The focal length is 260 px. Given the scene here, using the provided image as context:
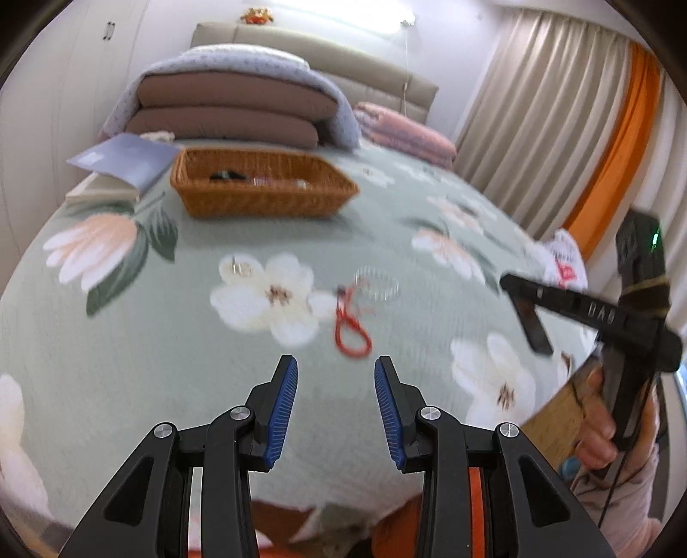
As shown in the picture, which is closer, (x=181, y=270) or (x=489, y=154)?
(x=181, y=270)

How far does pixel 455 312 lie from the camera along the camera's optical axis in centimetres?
36.0

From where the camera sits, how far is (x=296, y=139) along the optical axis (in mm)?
714

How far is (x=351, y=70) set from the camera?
136.1cm

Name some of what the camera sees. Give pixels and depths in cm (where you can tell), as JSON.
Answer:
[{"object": "small ring", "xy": [240, 268]}, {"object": "purple book", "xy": [125, 159]}, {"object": "clear bead bracelet", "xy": [378, 283]}, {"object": "red cord bracelet", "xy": [351, 330]}, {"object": "wicker basket", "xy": [262, 201], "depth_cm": 33.9}]

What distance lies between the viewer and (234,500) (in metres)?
0.045

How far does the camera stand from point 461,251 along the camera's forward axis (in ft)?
1.735

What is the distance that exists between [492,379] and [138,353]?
393 mm

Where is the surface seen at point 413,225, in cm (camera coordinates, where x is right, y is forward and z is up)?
(16.2, 54.0, 14.8)

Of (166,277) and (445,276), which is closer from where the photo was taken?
(166,277)

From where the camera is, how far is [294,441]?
177 mm

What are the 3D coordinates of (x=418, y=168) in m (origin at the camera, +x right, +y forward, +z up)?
(0.391, 1.148, 0.612)

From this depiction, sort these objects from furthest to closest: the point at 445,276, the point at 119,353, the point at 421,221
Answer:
the point at 421,221
the point at 445,276
the point at 119,353

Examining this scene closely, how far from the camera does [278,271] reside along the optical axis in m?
0.303

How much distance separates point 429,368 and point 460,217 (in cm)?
63.0

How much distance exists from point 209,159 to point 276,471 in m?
0.473

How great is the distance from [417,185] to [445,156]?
2.900 feet

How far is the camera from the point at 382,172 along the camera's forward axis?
2.674ft
